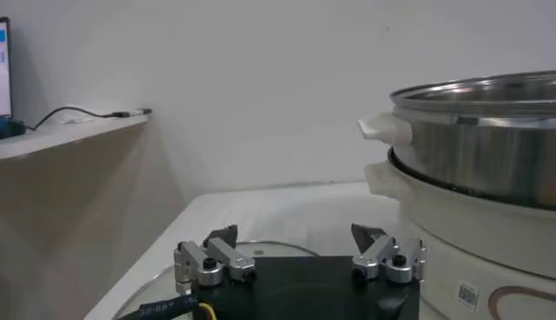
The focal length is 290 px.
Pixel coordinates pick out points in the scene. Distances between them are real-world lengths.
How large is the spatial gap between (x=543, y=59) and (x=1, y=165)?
1.312 m

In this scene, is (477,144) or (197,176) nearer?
(477,144)

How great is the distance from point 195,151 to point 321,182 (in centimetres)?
31.4

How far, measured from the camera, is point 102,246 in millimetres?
815

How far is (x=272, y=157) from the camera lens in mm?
678

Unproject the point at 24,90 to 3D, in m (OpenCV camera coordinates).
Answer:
(-0.638, -0.178, 0.704)

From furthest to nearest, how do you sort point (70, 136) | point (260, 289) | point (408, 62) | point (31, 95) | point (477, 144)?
point (31, 95) > point (408, 62) > point (70, 136) > point (477, 144) > point (260, 289)

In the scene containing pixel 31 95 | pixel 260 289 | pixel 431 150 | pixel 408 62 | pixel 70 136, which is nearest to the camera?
pixel 260 289

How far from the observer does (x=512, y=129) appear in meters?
0.189

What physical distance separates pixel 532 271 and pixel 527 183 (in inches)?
2.75

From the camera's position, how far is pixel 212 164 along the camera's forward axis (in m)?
0.701

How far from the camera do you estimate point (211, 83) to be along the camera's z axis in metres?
0.643

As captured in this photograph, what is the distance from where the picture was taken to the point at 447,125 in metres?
0.225

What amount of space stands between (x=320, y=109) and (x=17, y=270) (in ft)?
3.424

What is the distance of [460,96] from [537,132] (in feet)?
0.783

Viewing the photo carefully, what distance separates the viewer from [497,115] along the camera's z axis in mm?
193

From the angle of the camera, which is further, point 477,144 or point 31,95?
point 31,95

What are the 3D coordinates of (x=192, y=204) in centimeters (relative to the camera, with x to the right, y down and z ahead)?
(-20.2, 9.6, 65.3)

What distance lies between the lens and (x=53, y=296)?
2.942ft

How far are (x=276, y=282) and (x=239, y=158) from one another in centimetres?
54.6

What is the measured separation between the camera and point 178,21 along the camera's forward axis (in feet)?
2.011

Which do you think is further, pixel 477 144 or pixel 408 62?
pixel 408 62

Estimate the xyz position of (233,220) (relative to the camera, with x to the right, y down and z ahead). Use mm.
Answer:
(-93, 113, 558)
